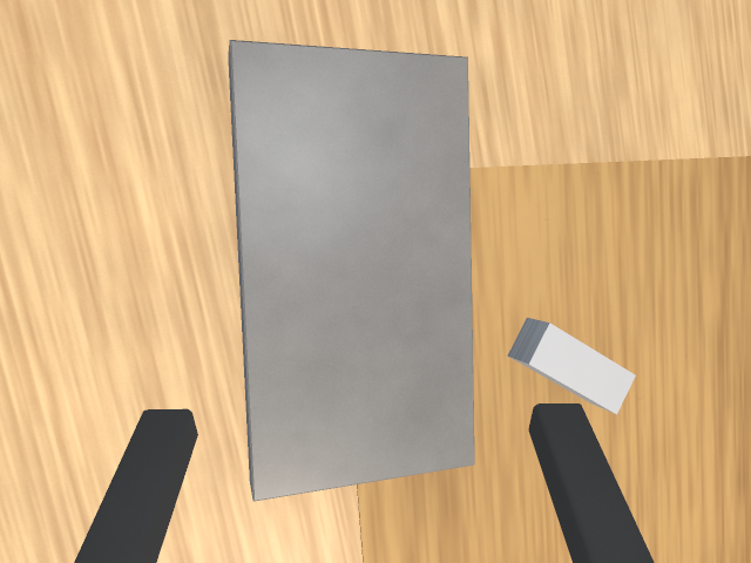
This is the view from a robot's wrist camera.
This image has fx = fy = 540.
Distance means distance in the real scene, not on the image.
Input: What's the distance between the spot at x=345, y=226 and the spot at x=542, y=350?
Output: ~12.1 centimetres
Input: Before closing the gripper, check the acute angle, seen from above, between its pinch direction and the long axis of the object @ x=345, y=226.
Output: ~89°
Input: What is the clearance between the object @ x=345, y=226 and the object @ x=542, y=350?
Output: ~3.2 centimetres
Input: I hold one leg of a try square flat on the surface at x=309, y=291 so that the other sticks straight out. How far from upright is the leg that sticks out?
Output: ~0°
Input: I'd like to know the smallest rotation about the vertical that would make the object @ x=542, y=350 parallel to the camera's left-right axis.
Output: ~30°
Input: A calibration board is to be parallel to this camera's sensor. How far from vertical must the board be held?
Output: ~73°
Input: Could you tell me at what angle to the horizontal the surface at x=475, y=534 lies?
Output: ~0°
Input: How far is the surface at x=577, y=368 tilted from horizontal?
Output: ~0°
